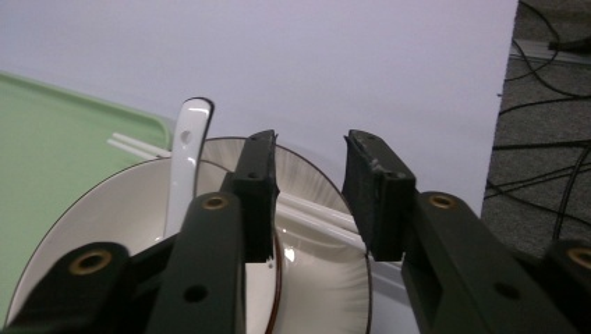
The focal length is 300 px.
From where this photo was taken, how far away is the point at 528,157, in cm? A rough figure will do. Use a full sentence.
The distance from the camera to the point at 528,157 is 91 centimetres.

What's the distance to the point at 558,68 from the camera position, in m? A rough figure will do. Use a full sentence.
The camera sees the point at 558,68 at a depth of 1.05 metres.

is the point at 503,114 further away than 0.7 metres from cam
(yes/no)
Yes.

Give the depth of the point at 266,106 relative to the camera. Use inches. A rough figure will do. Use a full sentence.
Measured from the camera, the point at 266,106 is 10 inches away.

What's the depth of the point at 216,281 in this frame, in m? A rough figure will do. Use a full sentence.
The point at 216,281 is at a depth of 0.05 metres.

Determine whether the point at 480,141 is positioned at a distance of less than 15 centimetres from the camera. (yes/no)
No.

